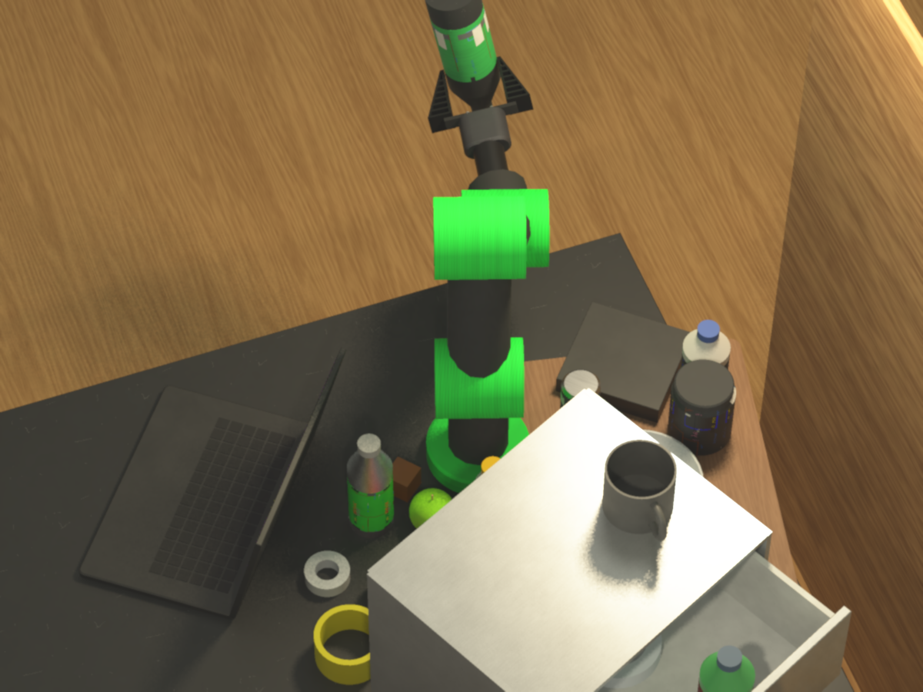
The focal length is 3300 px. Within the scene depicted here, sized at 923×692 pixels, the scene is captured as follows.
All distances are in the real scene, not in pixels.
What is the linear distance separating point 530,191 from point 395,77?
1.539 metres

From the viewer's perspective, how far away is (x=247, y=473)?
4.450 metres

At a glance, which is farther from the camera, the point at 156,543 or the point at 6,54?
the point at 6,54

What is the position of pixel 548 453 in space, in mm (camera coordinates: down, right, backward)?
(133, 107, -4087)

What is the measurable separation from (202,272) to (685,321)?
0.830 m

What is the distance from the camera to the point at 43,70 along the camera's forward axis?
5.928 meters

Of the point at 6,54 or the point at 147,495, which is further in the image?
the point at 6,54

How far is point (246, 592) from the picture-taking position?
171.15 inches

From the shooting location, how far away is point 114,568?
4357 mm

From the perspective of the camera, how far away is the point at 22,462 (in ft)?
14.677

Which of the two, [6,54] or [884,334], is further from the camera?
[6,54]

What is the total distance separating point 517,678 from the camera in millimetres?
3893

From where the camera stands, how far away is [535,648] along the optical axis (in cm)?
391.7

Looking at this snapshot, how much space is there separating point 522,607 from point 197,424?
28.63 inches

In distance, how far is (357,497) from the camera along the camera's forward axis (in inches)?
170.56

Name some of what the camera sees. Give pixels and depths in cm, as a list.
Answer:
- bottle (465,50): 455.6 cm
- box (627,359): 454.2 cm

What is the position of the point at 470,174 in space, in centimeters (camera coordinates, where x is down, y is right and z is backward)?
(-30.0, 1.6, -578.5)

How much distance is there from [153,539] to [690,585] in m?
0.801
